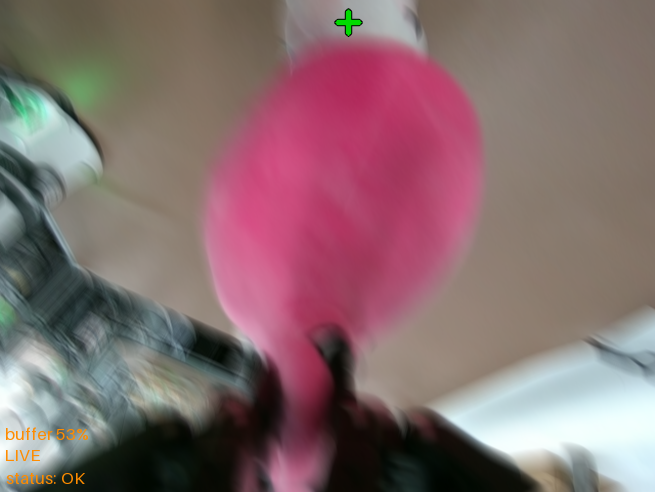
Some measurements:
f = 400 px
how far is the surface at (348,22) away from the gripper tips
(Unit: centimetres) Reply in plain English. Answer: Around 21.7 cm, I'd say.
